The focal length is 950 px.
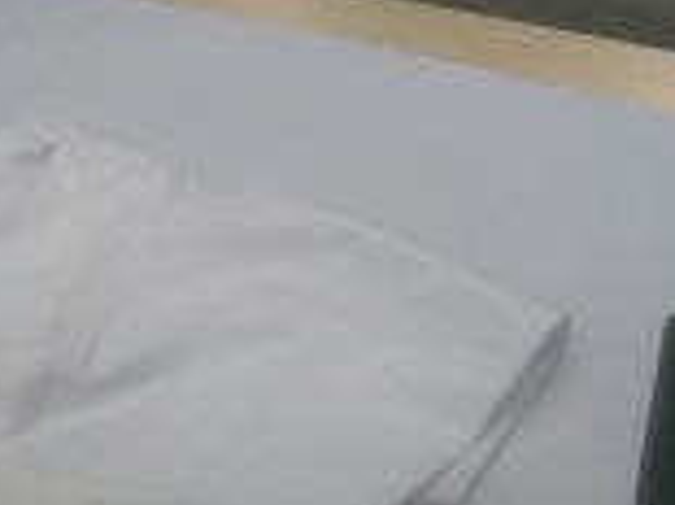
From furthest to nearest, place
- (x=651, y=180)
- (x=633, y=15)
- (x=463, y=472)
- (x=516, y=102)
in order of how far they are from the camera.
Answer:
(x=633, y=15), (x=516, y=102), (x=651, y=180), (x=463, y=472)

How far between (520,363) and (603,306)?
0.141 feet

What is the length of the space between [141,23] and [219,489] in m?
0.306

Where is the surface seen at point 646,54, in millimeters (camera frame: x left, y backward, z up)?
(-150, -501, 97)

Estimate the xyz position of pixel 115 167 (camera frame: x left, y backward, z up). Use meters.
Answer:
(0.090, -0.376, 0.034)

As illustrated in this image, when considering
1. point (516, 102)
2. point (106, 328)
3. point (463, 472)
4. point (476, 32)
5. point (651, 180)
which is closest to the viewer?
point (463, 472)

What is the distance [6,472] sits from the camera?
0.839 feet

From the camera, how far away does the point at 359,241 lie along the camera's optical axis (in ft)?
1.119

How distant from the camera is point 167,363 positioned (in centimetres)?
29.3

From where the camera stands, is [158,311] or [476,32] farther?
[476,32]

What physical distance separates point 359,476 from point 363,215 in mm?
123

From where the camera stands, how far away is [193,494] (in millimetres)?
254

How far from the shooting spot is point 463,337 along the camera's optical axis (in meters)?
0.306

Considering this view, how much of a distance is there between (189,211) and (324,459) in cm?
12.9

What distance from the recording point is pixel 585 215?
0.359 m

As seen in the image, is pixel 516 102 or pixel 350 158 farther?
pixel 516 102

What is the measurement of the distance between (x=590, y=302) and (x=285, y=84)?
0.181m

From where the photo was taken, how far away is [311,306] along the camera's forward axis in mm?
316

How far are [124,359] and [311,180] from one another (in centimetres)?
11.6

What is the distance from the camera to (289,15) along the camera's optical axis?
0.544m

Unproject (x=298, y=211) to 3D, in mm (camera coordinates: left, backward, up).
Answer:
(16, -356, 15)

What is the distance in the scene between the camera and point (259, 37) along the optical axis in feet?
1.560

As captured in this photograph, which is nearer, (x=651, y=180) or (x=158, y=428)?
(x=158, y=428)
